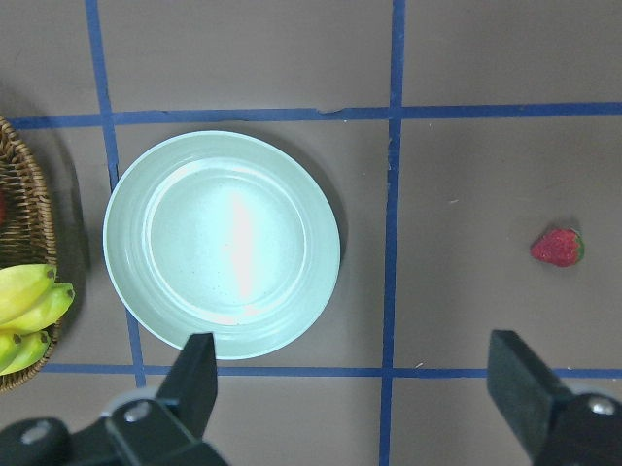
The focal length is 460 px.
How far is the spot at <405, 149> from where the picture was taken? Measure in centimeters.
I'd estimate 37.5 cm.
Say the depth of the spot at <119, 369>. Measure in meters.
0.444 m from the camera.
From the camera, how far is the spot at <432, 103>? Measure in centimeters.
36.4 cm or so.
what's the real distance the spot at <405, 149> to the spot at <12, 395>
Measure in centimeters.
45.7 cm or so.
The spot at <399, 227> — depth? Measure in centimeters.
The spot at <399, 227> sits about 39.3 cm away.
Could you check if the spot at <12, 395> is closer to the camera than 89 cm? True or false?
True.
